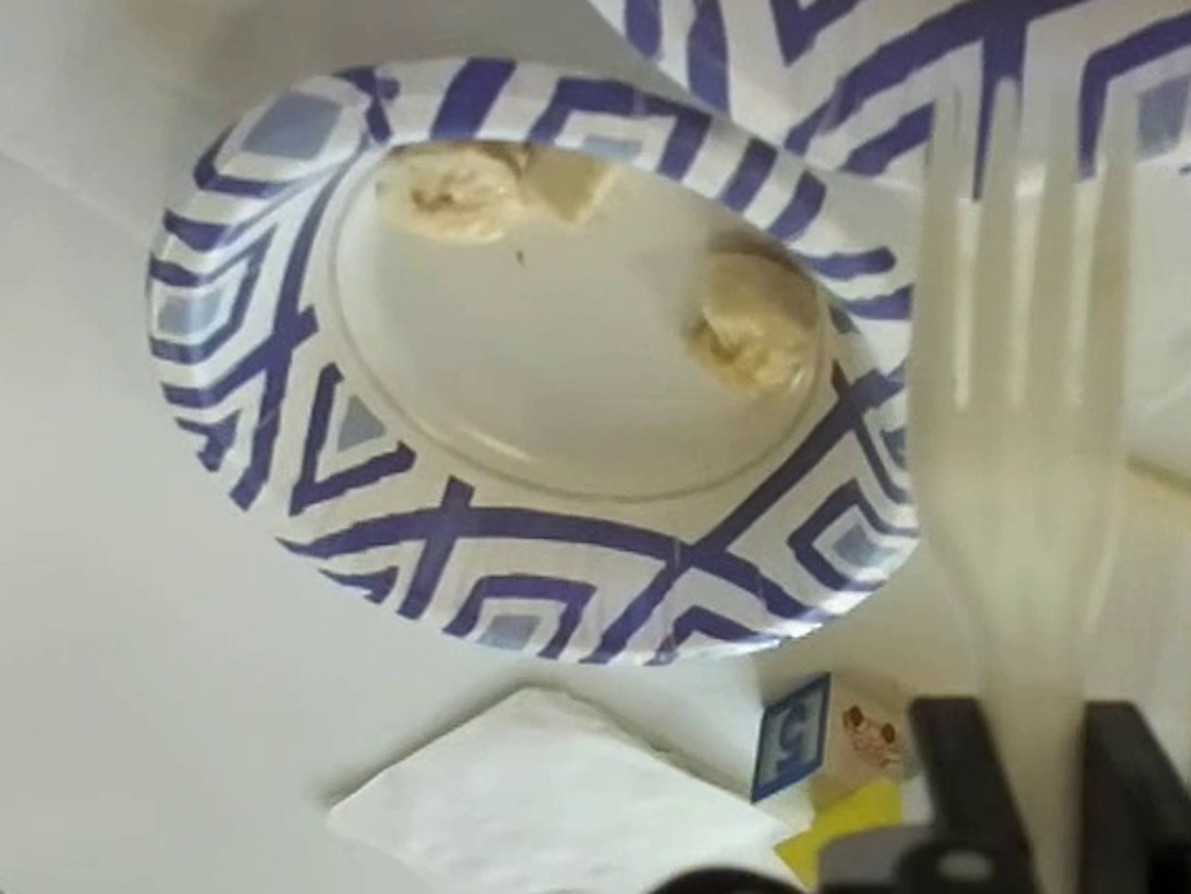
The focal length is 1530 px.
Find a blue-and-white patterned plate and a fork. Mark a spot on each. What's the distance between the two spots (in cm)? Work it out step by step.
Blue-and-white patterned plate: at (701, 573), depth ≈ 33.6 cm
Fork: at (1016, 349), depth ≈ 18.2 cm
Difference in the image plane ≈ 4.6 cm
Depth difference = 33.6 - 18.2 = 15.4 cm
Distance = √(difference in the image plane² + depth difference²) = √(4.6² + 15.4²) = 16.1 cm
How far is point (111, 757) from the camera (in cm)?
48.6
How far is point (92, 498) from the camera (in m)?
0.379
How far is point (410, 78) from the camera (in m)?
0.231
